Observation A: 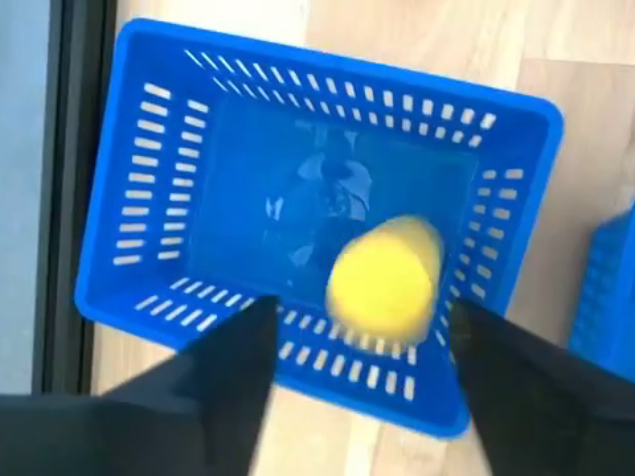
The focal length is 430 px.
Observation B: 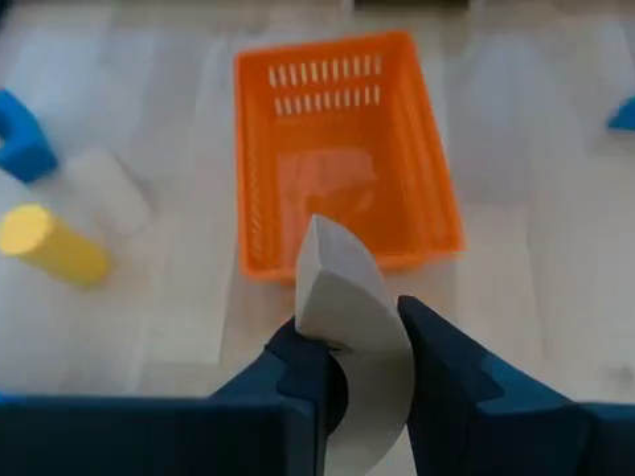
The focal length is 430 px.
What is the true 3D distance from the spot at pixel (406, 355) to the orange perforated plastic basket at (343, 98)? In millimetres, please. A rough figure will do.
232 millimetres
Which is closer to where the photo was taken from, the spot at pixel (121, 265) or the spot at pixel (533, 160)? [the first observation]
The spot at pixel (533, 160)
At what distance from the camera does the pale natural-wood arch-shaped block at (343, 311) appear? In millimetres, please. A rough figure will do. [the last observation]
77 millimetres
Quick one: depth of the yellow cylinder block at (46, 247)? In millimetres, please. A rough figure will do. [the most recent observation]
228 millimetres
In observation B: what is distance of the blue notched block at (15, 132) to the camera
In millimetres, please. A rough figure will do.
295 millimetres
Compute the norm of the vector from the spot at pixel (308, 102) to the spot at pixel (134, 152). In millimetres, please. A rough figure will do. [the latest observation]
129 millimetres
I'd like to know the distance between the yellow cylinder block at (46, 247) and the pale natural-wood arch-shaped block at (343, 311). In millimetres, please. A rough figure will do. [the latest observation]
211 millimetres
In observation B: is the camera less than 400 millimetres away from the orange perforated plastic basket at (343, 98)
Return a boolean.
True
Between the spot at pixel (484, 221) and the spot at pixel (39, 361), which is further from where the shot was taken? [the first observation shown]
The spot at pixel (39, 361)
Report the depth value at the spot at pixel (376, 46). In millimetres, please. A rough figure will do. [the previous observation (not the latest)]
179 millimetres
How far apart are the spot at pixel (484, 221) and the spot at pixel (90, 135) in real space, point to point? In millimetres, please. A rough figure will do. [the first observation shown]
194 millimetres
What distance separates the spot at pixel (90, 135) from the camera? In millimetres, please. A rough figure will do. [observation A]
220 millimetres
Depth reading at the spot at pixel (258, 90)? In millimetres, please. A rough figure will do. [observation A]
178 millimetres
